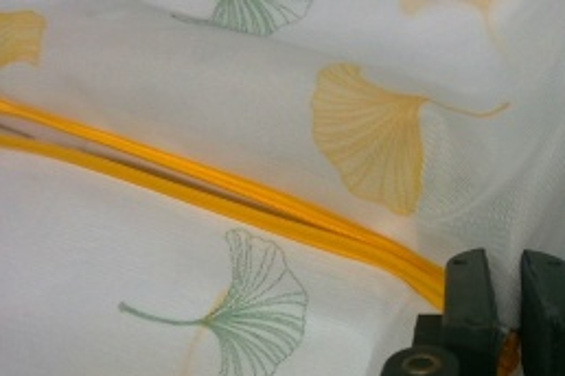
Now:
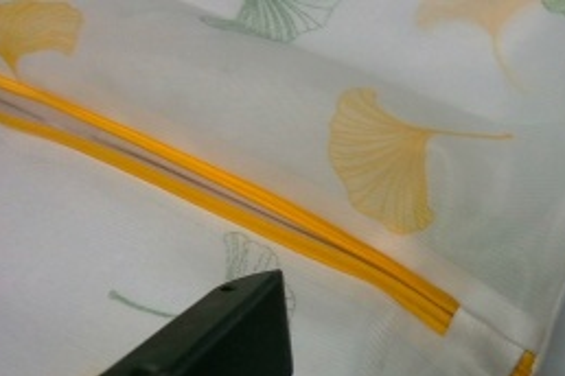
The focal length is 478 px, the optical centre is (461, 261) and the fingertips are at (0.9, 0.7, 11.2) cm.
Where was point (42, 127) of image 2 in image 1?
[30, 143]
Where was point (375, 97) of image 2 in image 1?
[358, 71]
